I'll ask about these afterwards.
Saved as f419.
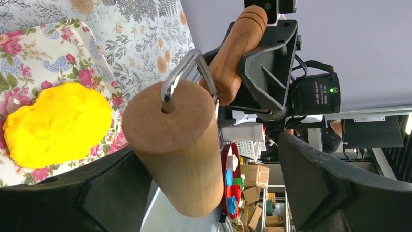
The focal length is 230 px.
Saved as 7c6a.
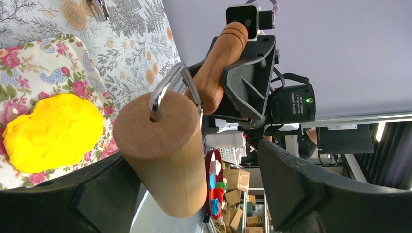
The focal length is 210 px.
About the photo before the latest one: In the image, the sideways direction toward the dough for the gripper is left.
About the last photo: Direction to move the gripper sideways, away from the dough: right.
